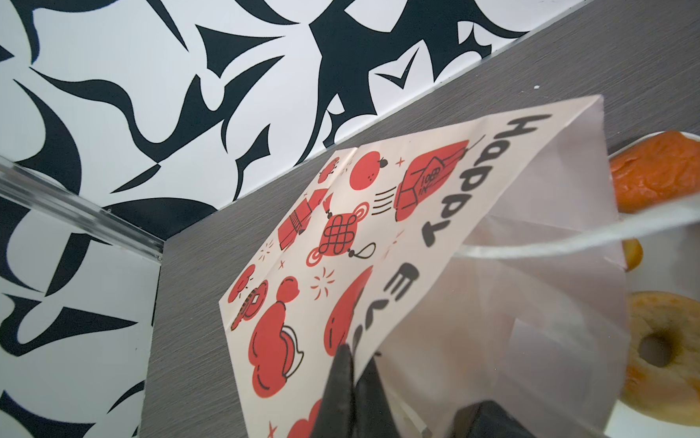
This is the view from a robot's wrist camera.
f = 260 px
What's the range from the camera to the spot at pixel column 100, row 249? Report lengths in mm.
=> 482 mm
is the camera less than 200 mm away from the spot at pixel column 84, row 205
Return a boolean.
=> False
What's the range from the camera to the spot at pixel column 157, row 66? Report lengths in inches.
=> 14 in
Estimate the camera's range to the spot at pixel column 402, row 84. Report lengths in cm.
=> 49 cm
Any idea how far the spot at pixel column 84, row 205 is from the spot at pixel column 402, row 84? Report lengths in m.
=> 0.60 m
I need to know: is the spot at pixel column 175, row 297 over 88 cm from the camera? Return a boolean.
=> False
